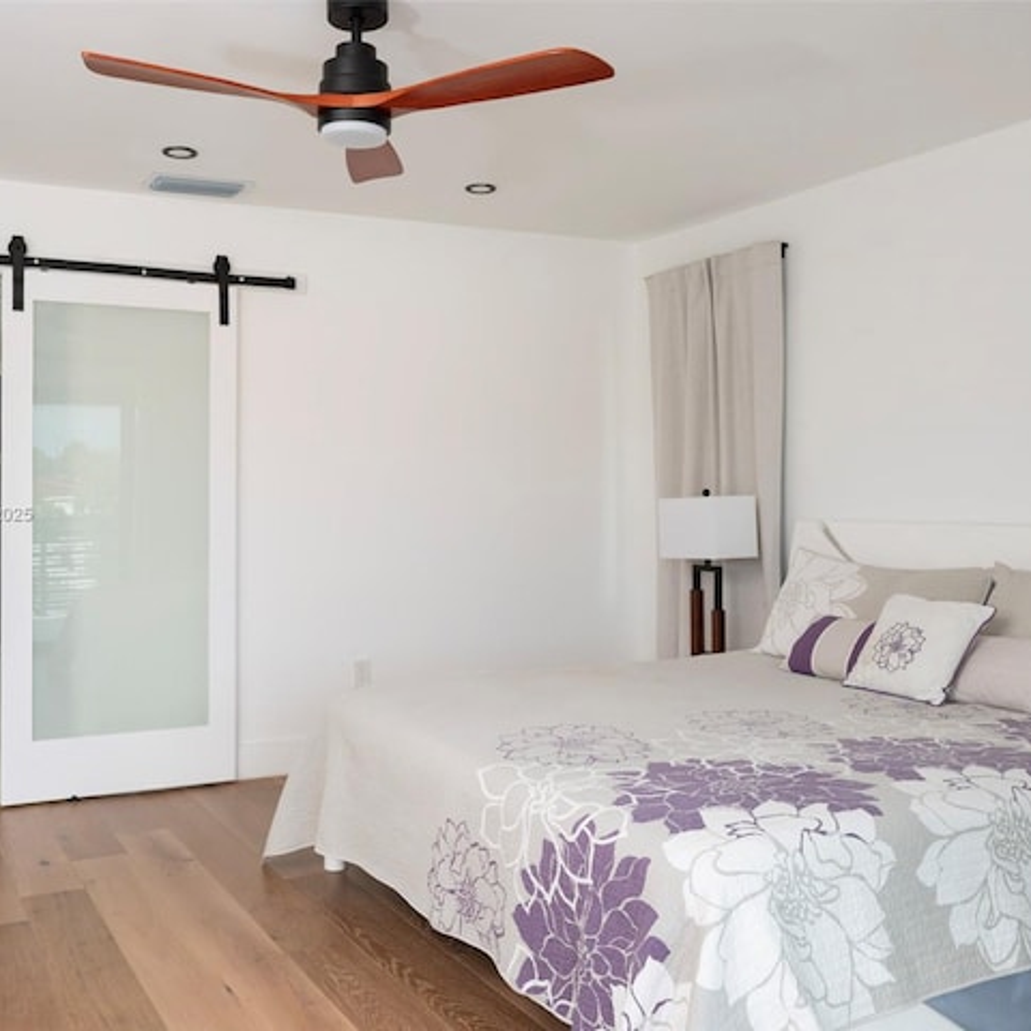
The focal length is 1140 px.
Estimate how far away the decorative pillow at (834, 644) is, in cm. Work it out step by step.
Endpoints: (787, 668), (873, 622)
Physical size ≈ 31.2 cm
Apparent size = sqrt((873 - 787)^2 + (668 - 622)^2) = 98 px
Distance = focal length * physical size / apparent size = 1140 * 31.2 / 98 = 362.9 cm
